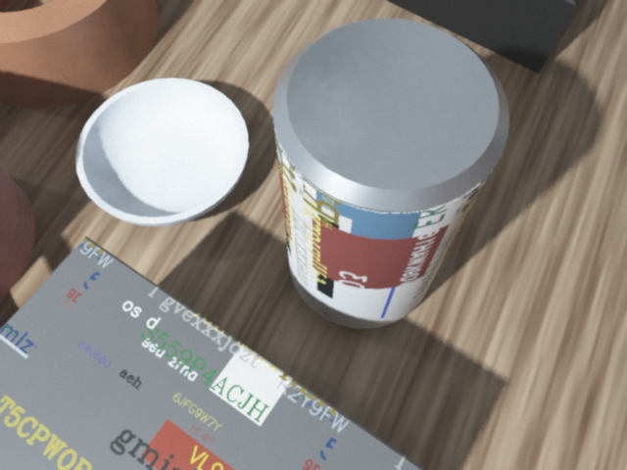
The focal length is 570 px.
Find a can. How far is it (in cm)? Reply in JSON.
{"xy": [381, 162], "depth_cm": 14.7}
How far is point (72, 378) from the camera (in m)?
0.174
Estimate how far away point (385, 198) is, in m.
0.145
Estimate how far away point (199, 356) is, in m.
0.177
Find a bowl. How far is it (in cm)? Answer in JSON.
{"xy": [163, 152], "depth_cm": 28.7}
